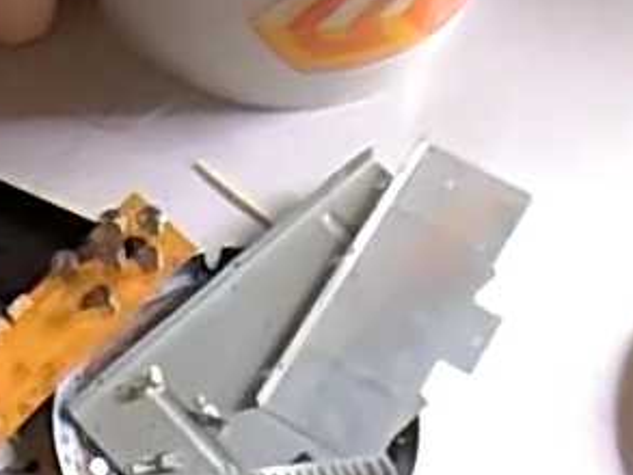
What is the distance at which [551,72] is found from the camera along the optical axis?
0.938 m

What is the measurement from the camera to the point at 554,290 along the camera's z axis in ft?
2.723

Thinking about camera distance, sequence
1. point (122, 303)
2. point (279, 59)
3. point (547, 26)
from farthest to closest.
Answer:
point (547, 26), point (279, 59), point (122, 303)

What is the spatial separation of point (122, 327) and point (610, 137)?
0.339m

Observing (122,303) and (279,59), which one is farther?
(279,59)

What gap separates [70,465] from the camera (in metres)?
0.772

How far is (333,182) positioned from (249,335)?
106mm

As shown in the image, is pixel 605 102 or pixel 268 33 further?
pixel 605 102

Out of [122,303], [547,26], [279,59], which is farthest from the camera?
[547,26]

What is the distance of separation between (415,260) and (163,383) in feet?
0.531

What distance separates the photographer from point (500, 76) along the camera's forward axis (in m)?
0.927

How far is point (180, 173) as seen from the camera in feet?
2.862

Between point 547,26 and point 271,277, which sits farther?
point 547,26

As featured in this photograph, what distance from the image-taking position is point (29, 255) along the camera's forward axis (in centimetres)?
81.6

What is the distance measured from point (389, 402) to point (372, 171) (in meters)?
0.139

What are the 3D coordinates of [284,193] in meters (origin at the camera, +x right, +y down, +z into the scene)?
(-0.020, -0.027, 0.866)

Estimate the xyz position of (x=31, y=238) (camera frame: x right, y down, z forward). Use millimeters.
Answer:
(-168, 0, 818)

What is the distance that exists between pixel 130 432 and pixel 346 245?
0.165 meters

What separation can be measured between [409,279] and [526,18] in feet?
0.783

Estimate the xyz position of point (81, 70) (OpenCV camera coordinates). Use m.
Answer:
(-0.149, -0.106, 0.886)

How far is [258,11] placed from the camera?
0.815 meters

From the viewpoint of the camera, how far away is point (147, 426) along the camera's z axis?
0.786 meters

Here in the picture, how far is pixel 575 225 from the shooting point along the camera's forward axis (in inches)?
33.98
